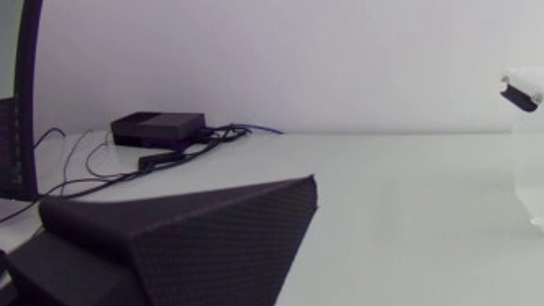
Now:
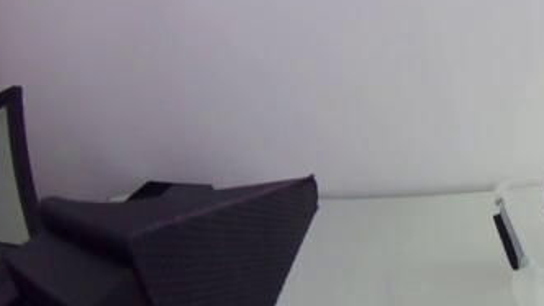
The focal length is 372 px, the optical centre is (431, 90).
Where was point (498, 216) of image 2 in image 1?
[509, 91]
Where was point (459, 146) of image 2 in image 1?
[460, 84]
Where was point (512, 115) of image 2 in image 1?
[511, 56]
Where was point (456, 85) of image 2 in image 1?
[461, 22]
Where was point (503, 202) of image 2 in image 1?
[513, 80]
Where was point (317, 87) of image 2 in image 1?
[330, 15]
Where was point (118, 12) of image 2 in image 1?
out of view
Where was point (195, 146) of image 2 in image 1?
[196, 73]
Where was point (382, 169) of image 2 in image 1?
[382, 103]
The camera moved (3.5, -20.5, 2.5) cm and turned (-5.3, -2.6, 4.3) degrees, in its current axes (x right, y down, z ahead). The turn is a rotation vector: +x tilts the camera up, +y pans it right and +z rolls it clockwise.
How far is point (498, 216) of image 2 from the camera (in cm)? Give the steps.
Match in image 1: (509, 91)
Lens distortion: too large to triangulate
Depth by eye ≈ 43.3 cm
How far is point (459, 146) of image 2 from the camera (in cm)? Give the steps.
Match in image 1: (460, 84)
Lens distortion: small
With the camera's turn undone = (460, 84) rotated by (5.3, 2.6, -4.3) degrees = (475, 47)
Shift in y = 47 - 146 = -99 px
Pixels from centre = 47 - 90 = -43 px
Depth = (focal length · move down - pixels from centre · move ahead) / shift = (372 · (-20.5) - (-43) · 2.5) / (-99) = (-7626 - (-107.5)) / (-99) = -7518.5 / (-99) = 75.9 cm
